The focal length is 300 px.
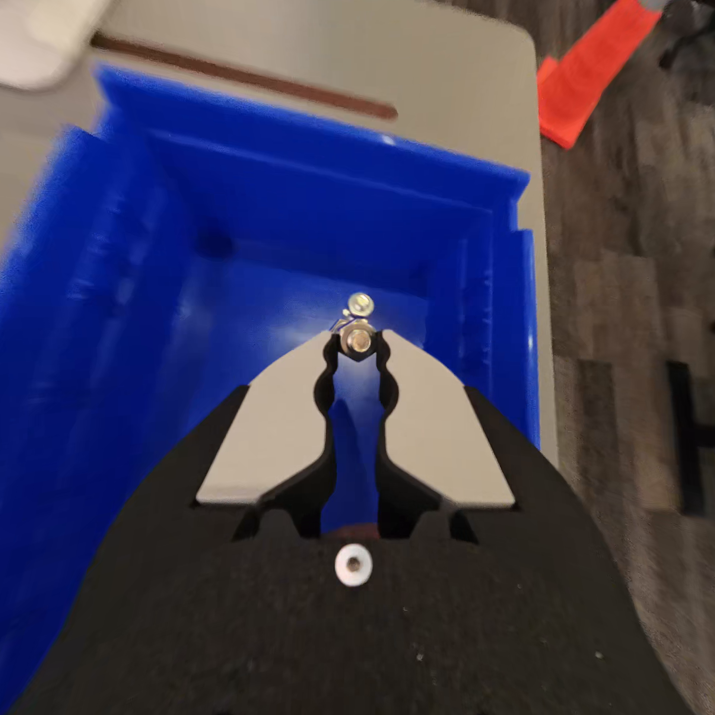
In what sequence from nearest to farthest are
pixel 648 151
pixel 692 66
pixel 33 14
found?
pixel 33 14, pixel 648 151, pixel 692 66

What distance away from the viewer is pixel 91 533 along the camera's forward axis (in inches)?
6.28

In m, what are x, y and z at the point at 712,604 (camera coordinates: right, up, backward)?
(1.185, -0.824, -1.000)

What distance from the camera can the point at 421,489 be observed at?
65 millimetres

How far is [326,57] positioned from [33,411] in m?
0.369

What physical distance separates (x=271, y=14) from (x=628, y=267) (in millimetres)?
1557

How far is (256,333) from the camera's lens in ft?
0.718

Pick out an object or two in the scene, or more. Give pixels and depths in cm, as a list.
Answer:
- blue bin (116, 309): 15.8 cm

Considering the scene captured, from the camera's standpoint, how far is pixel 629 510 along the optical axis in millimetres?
1025

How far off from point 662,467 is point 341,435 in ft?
4.747

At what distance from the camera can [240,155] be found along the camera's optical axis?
0.540ft

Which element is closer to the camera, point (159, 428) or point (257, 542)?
point (257, 542)

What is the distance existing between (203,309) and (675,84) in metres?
2.633

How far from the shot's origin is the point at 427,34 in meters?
0.319

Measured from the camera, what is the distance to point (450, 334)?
0.668ft

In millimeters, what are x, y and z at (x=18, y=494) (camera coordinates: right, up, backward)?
(-137, -55, -121)

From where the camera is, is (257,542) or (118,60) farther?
(118,60)

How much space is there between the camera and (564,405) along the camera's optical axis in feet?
3.523
